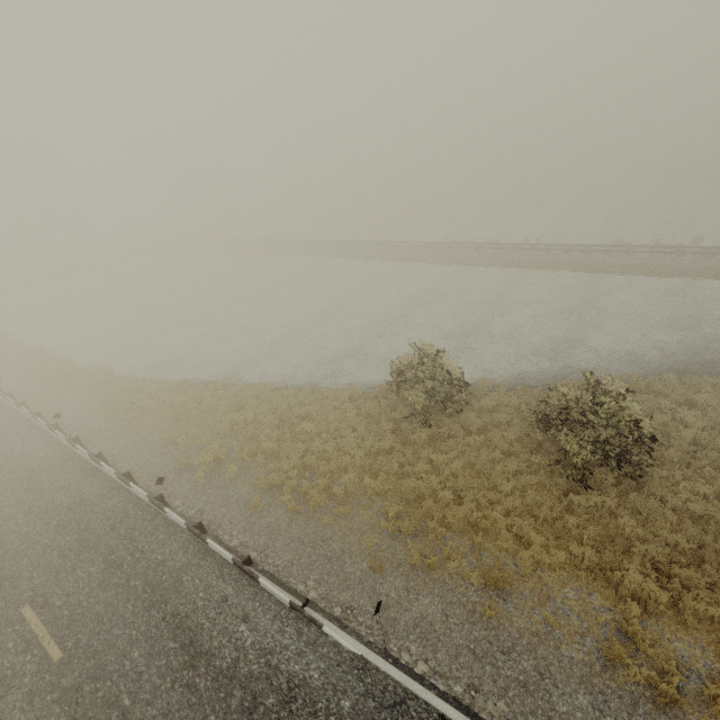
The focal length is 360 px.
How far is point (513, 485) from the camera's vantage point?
36.4 ft

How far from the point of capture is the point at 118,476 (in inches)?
485

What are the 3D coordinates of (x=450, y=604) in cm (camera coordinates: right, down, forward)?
(213, 576, 847)

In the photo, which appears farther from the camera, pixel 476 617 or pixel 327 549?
pixel 327 549

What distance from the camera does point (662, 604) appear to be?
7906 mm

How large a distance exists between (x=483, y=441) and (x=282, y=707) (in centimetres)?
901

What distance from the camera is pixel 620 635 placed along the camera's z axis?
7.59 m

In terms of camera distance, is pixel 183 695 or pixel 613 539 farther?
pixel 613 539

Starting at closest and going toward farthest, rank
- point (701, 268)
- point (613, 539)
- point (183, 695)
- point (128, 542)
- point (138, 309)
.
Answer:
point (183, 695)
point (613, 539)
point (128, 542)
point (701, 268)
point (138, 309)

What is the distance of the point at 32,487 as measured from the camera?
1330 cm

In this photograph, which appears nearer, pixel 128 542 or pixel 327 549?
pixel 327 549

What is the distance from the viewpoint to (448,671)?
7.41 meters

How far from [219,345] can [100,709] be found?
1901 cm

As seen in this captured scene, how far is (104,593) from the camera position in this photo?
945 cm

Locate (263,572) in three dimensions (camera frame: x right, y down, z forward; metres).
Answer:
(-2.57, 5.67, 9.62)

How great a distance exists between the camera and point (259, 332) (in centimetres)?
2523

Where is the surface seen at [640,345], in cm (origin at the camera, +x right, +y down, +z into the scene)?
(1361, -68, 1745)

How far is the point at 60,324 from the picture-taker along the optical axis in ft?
107

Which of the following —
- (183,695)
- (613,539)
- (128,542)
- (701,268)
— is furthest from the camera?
(701,268)

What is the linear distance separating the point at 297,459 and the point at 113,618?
20.2 ft
